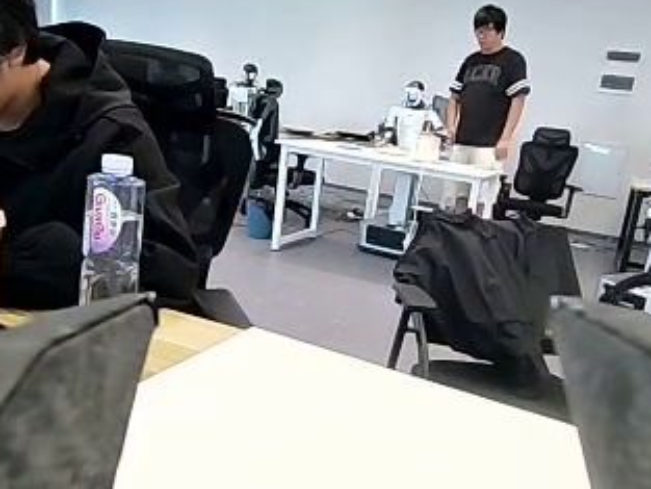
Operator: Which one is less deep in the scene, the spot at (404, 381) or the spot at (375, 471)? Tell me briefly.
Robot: The spot at (375, 471) is nearer.
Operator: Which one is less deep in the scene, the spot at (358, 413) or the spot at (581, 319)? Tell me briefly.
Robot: The spot at (581, 319) is nearer.
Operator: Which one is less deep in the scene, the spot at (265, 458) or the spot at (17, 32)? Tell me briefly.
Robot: The spot at (265, 458) is nearer.
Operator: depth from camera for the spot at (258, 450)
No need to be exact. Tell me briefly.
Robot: It's roughly 0.54 m from the lens.
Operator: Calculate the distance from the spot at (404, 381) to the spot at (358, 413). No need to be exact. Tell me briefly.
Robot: About 0.10 m.
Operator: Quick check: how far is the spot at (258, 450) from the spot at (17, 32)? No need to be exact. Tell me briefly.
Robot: It comes to 0.60 m.
